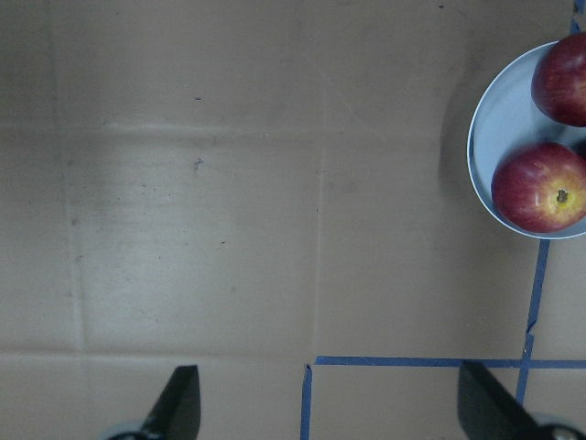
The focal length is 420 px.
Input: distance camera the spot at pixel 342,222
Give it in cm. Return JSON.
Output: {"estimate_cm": 42.6}
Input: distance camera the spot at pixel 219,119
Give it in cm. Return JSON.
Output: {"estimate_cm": 40.3}
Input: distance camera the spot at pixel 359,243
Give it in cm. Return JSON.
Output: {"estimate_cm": 43.1}
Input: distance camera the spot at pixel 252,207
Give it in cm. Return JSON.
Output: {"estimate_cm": 42.1}
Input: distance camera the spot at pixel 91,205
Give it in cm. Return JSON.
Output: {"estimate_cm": 41.7}
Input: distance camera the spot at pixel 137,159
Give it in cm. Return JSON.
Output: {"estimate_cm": 40.9}
